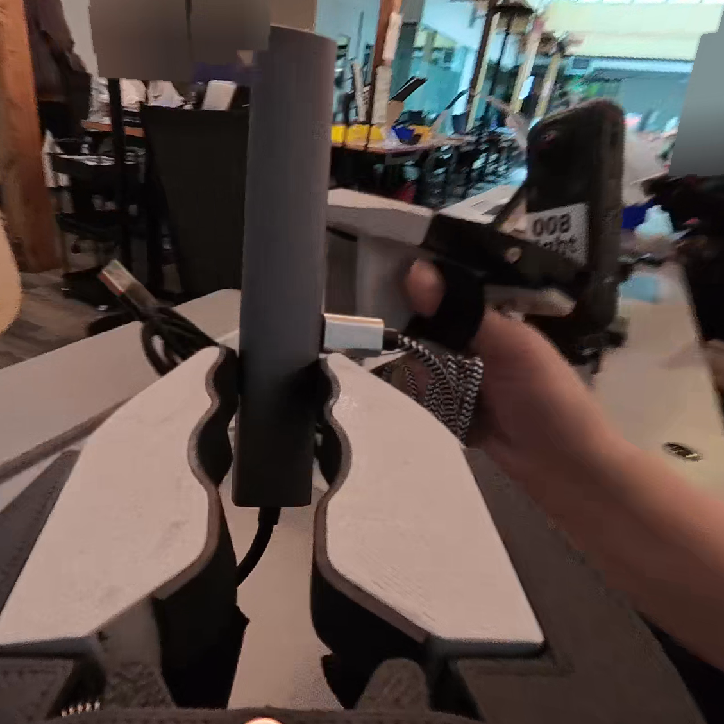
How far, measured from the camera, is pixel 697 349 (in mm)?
1081

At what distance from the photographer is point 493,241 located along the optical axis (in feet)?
0.740

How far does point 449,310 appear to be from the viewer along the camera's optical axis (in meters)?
0.228

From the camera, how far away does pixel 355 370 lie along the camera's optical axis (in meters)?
0.118

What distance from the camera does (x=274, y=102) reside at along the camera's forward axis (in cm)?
12.9

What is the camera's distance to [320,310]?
5.36 inches

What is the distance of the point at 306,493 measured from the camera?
0.430 feet

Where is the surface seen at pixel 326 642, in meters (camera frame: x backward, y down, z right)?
(-0.075, 0.042, -0.006)

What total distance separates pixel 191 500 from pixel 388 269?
0.545ft

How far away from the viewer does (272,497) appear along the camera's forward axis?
128mm

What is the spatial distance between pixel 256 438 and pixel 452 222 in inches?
5.32

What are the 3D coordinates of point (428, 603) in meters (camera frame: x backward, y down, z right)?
(-0.068, 0.032, 0.008)

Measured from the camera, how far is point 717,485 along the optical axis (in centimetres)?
59.3

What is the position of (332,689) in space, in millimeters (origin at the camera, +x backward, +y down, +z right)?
(-297, 195, -20)
